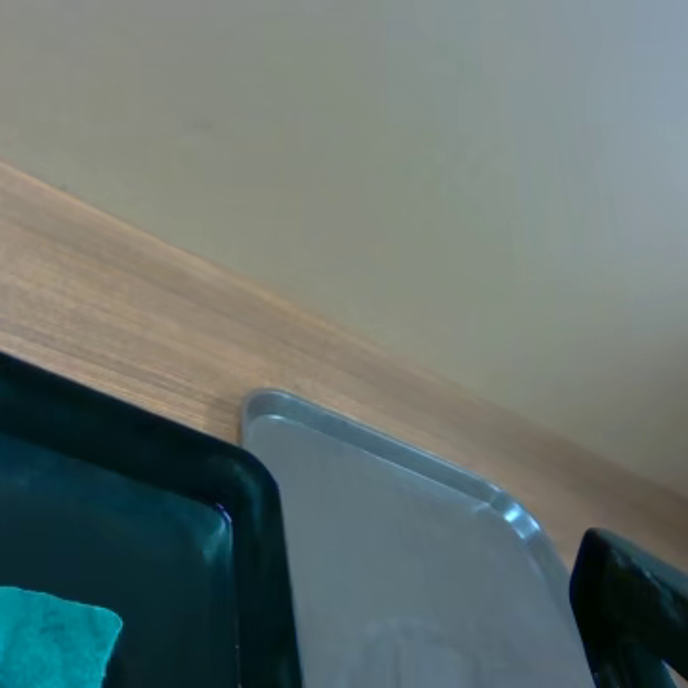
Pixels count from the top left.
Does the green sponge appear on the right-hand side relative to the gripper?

no

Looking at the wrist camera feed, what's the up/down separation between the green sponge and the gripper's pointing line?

down 11.2 cm

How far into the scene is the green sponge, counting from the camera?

21.2 cm

